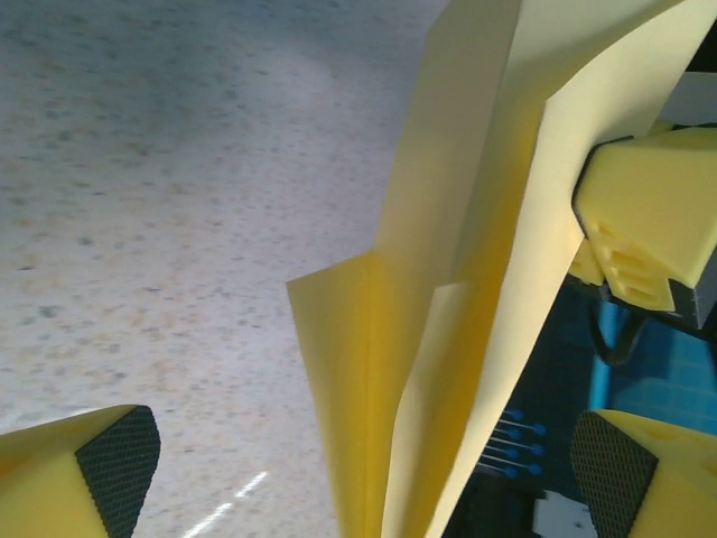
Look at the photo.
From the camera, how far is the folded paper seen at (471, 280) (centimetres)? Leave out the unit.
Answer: 8.9
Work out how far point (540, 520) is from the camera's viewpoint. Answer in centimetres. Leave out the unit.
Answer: 40.9
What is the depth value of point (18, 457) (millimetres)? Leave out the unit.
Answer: 71
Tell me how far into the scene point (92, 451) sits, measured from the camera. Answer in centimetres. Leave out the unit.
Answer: 7.3
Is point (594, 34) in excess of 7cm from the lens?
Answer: Yes.
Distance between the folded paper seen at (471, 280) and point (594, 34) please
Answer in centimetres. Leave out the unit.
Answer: 5.9
